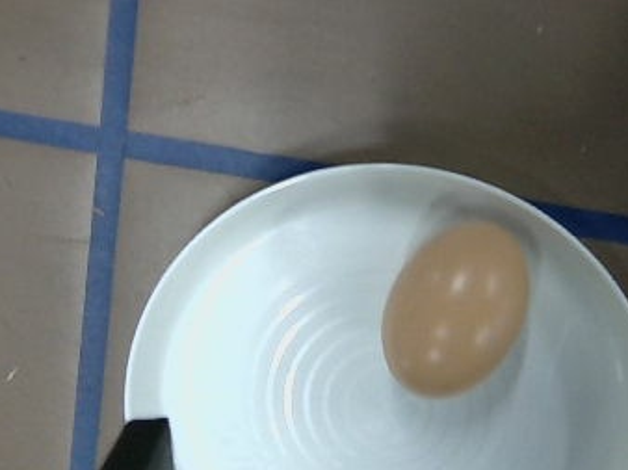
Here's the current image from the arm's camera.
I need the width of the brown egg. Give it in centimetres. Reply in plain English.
The real width of the brown egg is roughly 4.0 cm.
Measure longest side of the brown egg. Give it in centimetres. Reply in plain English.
The longest side of the brown egg is approximately 6.0 cm.
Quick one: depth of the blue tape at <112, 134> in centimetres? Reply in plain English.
The image puts the blue tape at <112, 134> at a depth of 30.1 cm.
